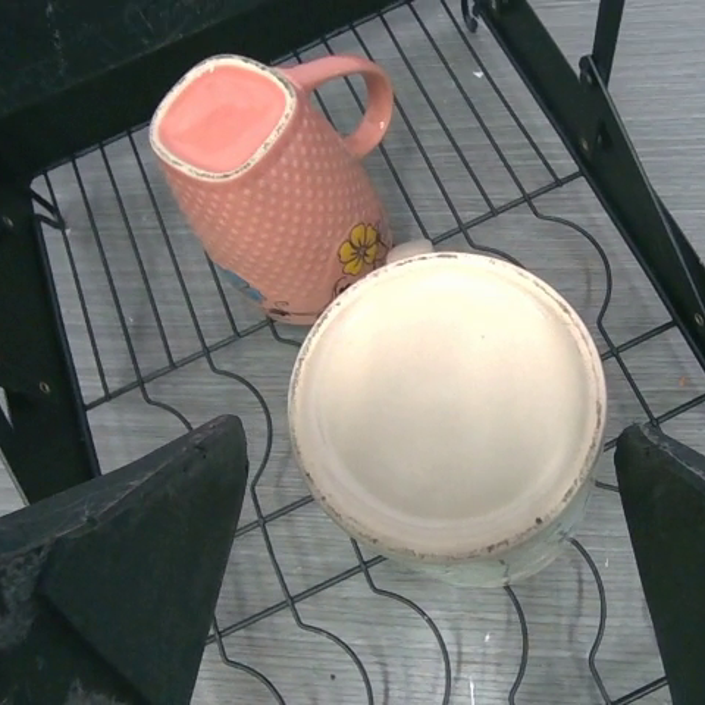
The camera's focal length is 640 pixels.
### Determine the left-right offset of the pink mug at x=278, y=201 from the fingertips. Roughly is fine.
Left 6 centimeters.

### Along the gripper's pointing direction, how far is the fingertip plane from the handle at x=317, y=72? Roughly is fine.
16 centimeters.

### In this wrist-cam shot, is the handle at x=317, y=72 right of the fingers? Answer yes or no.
No.

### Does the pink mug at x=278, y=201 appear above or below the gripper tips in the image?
Above.

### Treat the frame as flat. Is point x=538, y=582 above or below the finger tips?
Below.

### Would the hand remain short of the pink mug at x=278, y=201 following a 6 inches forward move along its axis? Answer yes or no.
No.

